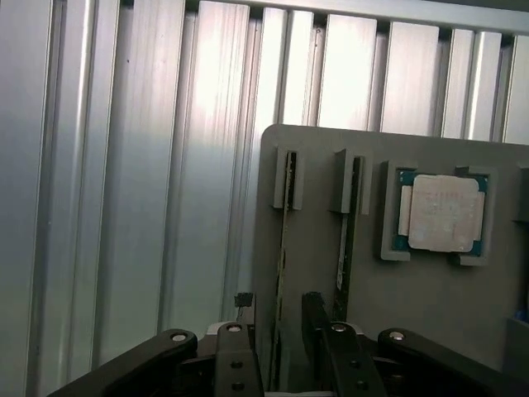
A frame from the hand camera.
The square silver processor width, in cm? 4.3
